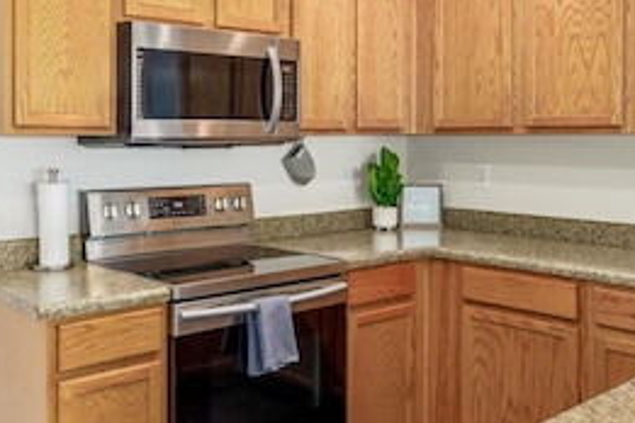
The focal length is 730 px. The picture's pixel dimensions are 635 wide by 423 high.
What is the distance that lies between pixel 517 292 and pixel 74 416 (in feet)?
5.64

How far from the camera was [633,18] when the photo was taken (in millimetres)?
2873

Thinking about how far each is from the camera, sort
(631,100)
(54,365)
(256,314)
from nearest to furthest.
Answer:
(54,365) < (256,314) < (631,100)

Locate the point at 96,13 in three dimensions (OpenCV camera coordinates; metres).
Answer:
(-0.75, -0.67, 2.36)

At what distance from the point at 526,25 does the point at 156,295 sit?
1.98 m

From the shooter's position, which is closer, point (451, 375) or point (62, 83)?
point (62, 83)

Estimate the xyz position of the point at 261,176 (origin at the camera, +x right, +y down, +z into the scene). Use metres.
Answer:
(-0.26, -0.17, 3.33)

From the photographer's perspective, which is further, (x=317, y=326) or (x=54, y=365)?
(x=317, y=326)

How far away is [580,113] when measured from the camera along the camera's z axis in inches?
120

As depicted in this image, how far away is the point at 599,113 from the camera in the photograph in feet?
9.85

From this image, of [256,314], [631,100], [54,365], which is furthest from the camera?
[631,100]

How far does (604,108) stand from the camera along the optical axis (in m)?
2.99

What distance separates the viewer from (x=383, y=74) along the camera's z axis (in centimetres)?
345

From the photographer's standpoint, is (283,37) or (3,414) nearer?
(3,414)

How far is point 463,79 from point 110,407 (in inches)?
84.8

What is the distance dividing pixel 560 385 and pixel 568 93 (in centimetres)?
116

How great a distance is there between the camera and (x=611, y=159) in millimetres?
3339

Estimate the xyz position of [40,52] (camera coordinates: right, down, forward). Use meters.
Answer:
(-0.89, -0.51, 2.24)

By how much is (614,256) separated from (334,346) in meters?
1.19

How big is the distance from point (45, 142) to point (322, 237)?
1.44m

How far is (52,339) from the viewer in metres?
2.04

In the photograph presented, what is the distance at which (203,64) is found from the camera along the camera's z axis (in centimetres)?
262

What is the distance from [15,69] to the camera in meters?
2.19
